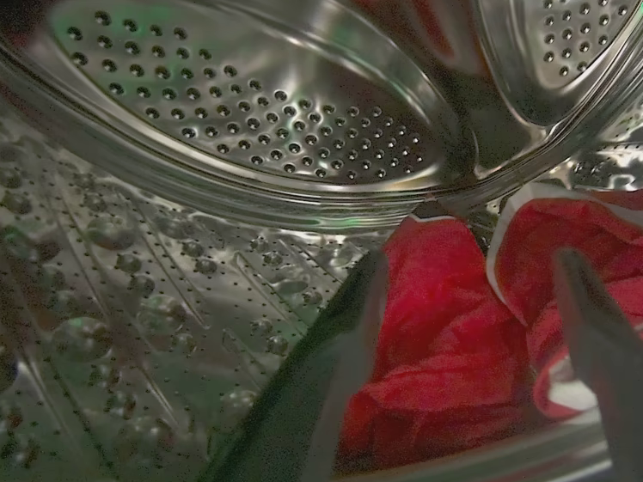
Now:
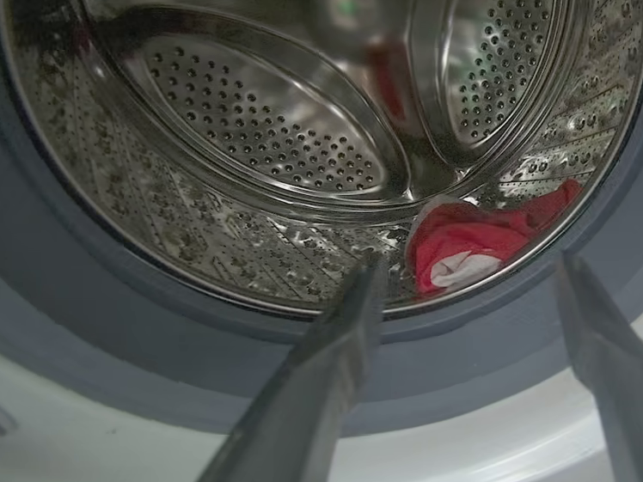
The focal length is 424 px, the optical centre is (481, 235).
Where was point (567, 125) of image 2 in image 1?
out of view
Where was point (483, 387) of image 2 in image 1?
out of view
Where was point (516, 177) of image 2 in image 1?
[638, 135]
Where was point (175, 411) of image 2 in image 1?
out of view
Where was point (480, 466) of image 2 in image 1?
out of view
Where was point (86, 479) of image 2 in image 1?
out of view
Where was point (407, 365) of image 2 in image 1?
out of view
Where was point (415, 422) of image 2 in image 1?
out of view
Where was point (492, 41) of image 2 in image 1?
out of view
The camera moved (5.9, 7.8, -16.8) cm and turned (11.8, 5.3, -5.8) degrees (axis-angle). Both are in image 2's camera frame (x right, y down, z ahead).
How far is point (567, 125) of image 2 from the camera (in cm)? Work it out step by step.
Same point in image 1: out of view, so can't triangulate
Depth ≈ 50.4 cm
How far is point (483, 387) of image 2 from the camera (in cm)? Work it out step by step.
Same point in image 1: out of view, so can't triangulate
Depth ≈ 24.8 cm
